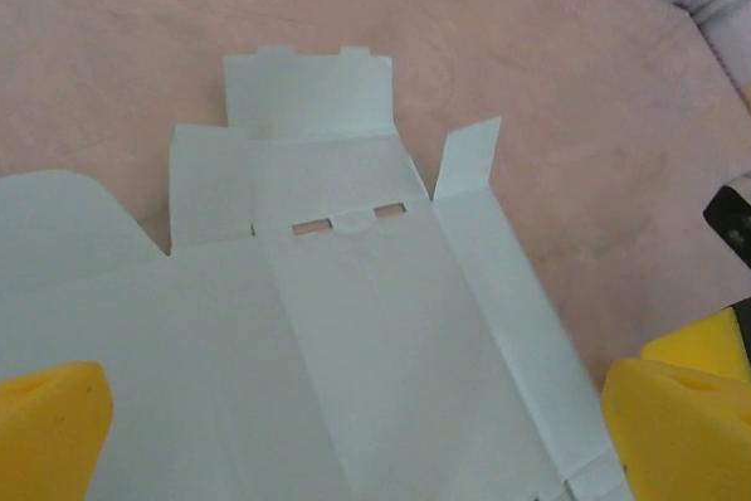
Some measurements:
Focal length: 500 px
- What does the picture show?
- An unfolded, flattened pale cardboard box lies on a pinkish surface, with yellow gripper fingers at the lower edges.
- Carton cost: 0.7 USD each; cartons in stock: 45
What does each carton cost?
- 0.7 USD
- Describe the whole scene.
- A pale, unfolded carton with flaps and two small slots is spread out on a pinkish surface. Yellow gripper fingers reach in from the lower left and right. Another yellow and black object is partly visible at the right edge.
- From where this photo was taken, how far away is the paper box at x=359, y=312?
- 0.216 m.
